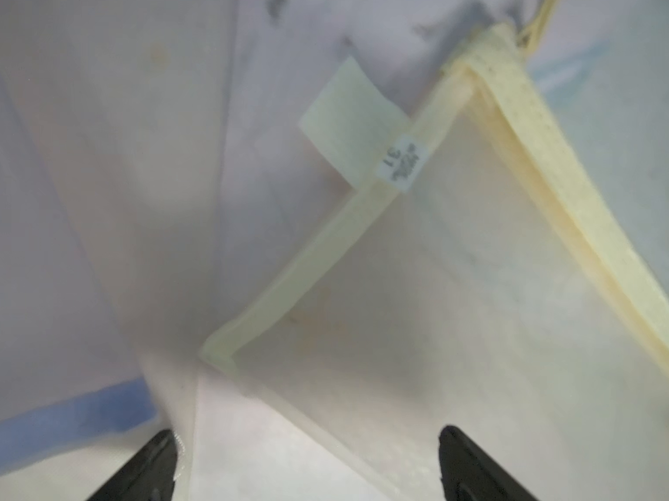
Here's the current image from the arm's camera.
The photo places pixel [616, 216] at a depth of 0.108 meters.
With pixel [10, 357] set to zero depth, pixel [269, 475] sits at 0.023 meters.
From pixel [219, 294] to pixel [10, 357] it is 0.061 meters.
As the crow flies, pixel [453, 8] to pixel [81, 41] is 0.098 meters.
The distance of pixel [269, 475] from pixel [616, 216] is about 0.145 meters.
